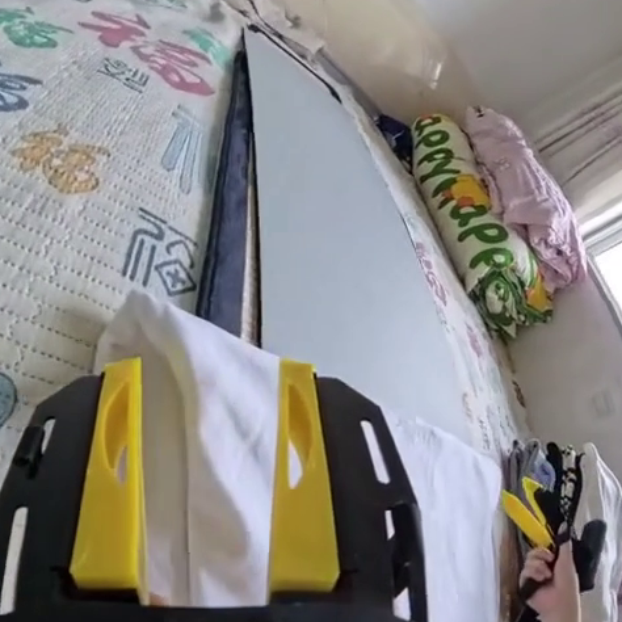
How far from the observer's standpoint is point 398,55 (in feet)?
9.61

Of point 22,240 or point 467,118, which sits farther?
point 467,118

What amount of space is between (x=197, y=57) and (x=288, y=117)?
32.0 cm

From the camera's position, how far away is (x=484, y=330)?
7.977 ft

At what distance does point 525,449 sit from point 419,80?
318.1cm

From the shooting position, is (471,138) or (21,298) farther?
(471,138)

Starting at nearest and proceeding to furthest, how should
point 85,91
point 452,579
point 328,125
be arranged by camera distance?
point 85,91
point 452,579
point 328,125

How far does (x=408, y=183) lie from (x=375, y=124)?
0.79m

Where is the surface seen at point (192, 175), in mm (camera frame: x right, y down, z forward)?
(-180, -223, 557)

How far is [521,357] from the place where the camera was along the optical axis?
2.80 m

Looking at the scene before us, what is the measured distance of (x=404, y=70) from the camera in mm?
3037

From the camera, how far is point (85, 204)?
36.4 cm

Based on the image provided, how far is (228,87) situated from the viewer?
3.065 ft

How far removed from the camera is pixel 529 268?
2320 millimetres

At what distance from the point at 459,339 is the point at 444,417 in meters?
0.73

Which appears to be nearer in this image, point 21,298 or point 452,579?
point 21,298

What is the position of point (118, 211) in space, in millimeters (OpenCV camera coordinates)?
(-223, -126, 397)

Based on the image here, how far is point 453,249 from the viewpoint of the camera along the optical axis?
238.2cm

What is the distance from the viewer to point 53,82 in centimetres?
42.1

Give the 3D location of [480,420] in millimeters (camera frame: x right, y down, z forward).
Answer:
(632, 370, 1268)

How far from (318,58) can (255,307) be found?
113.96 inches

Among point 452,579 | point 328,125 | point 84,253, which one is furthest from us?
point 328,125

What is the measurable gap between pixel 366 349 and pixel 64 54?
773 mm
